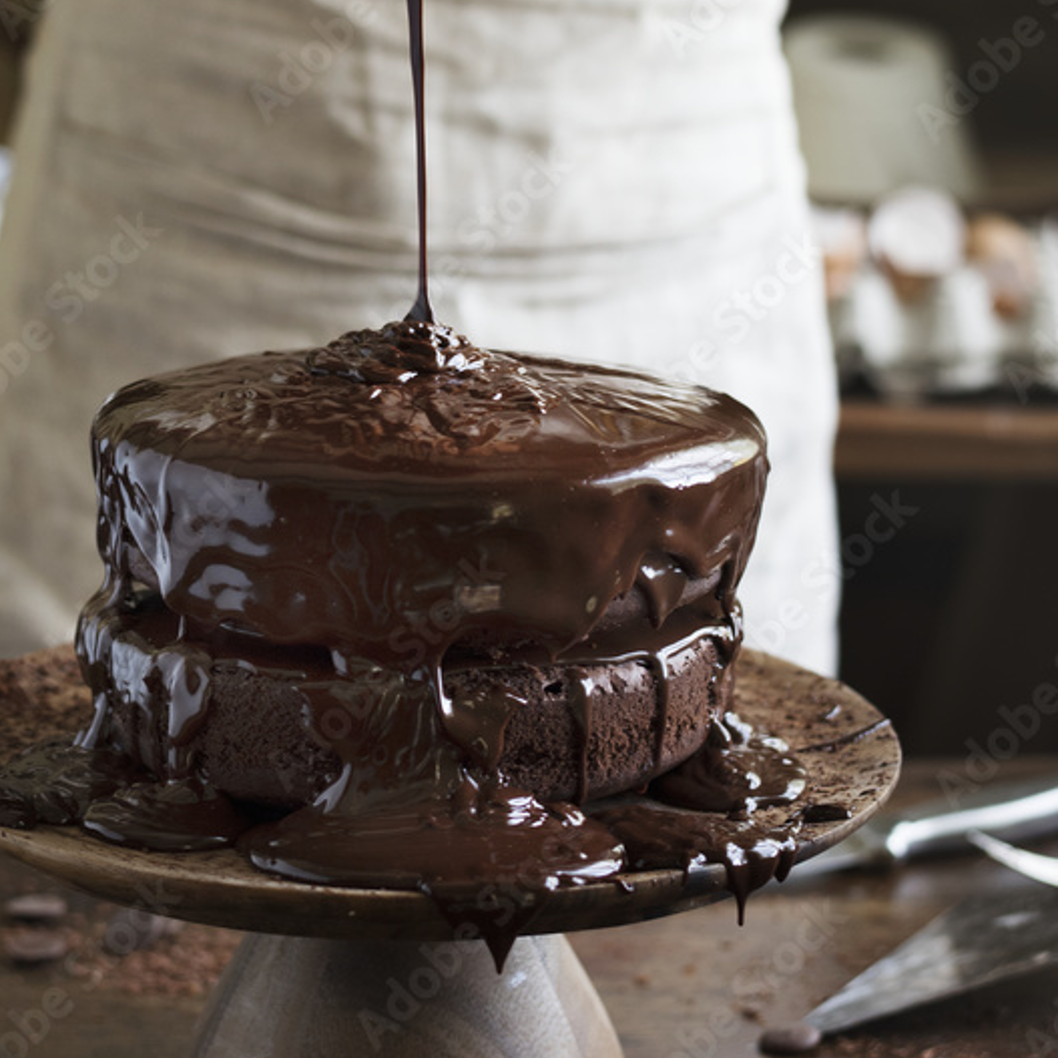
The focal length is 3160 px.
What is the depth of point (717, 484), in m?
0.97
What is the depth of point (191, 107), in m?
1.33
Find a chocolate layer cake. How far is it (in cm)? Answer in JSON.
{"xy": [414, 571], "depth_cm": 92.2}
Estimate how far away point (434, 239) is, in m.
1.31
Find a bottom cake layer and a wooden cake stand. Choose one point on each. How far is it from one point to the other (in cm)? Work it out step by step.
Bottom cake layer: pixel (386, 709), depth ≈ 92.6 cm
Wooden cake stand: pixel (392, 980), depth ≈ 96.8 cm
Difference across the image ≈ 8.8 cm
Depth difference = 96.8 - 92.6 = 4.2 cm
Straight-line distance = √(difference across the image² + depth difference²) = √(8.8² + 4.2²) = 9.8 cm
